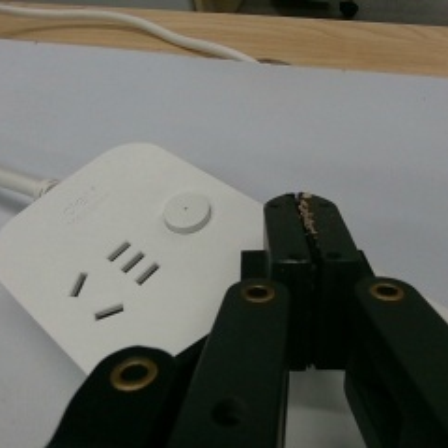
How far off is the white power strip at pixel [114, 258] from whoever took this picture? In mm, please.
116
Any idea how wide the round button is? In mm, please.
14
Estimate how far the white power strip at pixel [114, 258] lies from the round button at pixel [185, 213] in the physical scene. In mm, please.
24
